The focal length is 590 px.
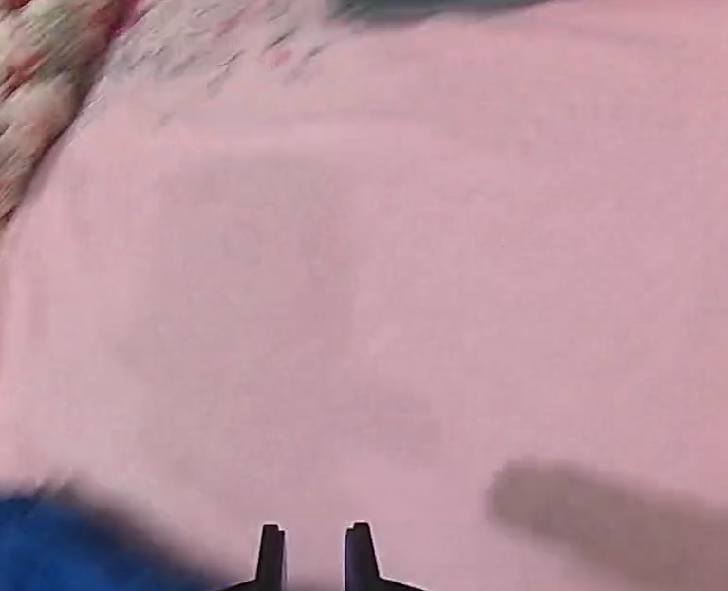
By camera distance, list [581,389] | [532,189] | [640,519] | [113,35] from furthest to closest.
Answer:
[113,35] → [532,189] → [581,389] → [640,519]

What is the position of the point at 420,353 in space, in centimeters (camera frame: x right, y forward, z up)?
(2.1, 21.4, -2.1)

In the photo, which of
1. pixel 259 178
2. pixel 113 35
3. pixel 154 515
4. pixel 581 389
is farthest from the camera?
pixel 113 35

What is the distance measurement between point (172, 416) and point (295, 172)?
13.7 cm

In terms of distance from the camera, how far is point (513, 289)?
204 mm

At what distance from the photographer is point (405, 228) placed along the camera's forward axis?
24.1 centimetres

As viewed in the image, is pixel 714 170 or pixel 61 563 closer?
pixel 714 170

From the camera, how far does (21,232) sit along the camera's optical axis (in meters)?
0.47

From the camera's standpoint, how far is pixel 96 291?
14.09 inches

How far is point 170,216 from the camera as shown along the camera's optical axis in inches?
13.41

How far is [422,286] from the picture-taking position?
0.23m

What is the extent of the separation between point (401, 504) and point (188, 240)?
199 millimetres

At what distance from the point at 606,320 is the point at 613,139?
73 mm

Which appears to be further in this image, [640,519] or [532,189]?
[532,189]

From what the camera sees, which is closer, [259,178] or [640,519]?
[640,519]

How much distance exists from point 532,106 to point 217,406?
0.19 metres

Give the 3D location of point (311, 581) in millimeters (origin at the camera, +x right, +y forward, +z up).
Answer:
(-18, 196, -105)

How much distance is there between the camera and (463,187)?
233mm

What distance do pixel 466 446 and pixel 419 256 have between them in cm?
7.9

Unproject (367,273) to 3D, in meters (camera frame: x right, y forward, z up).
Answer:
(0.002, 0.242, 0.009)

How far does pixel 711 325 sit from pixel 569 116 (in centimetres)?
10.2

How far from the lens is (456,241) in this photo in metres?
0.23

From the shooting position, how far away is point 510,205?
0.22 meters
